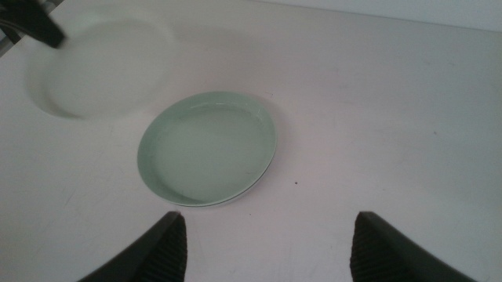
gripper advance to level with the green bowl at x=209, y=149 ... 13.8 in
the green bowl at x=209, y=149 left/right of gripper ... left
